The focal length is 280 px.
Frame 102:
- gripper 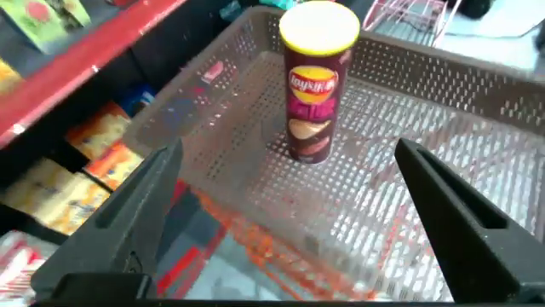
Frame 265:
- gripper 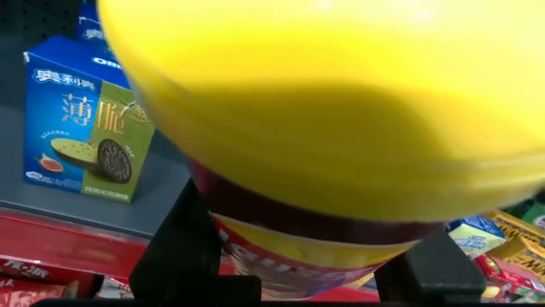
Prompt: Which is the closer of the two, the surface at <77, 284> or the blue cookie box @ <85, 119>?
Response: the blue cookie box @ <85, 119>

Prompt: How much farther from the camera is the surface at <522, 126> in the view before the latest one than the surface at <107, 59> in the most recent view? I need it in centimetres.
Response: 18 cm

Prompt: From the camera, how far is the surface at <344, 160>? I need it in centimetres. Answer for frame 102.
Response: ~40 cm

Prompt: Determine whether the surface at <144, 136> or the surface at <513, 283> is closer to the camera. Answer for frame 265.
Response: the surface at <144, 136>

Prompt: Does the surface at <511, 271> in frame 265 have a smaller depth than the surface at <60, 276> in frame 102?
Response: no

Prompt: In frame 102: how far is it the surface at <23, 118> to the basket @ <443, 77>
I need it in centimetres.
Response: ~56 cm

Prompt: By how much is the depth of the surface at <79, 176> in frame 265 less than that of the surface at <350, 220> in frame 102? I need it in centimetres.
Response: 12 cm

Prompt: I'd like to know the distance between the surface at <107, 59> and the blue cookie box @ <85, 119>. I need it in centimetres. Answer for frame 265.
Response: ~5 cm

